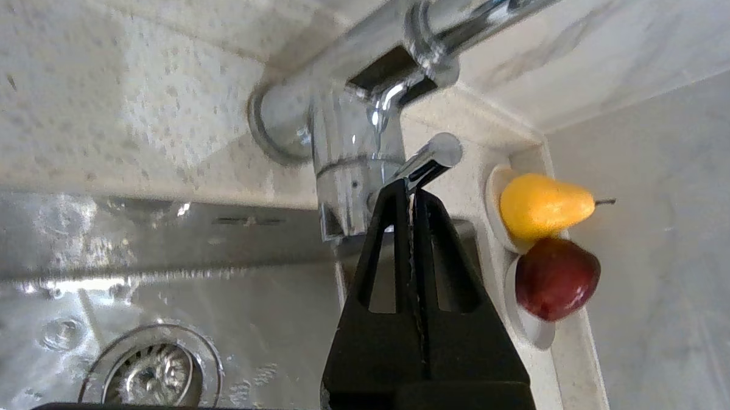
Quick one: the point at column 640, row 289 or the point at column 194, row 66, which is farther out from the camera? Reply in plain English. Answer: It's the point at column 640, row 289.
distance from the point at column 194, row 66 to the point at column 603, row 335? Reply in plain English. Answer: It's about 50.2 cm.
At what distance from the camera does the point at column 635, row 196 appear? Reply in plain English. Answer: 45.3 cm or so.
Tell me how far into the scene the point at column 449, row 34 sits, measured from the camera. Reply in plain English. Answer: The point at column 449, row 34 sits about 19.2 cm away.
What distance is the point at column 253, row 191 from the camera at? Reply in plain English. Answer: It's 22.7 cm away.
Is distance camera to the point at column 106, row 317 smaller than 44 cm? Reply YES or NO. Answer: YES
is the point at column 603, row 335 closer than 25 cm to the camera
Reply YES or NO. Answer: NO
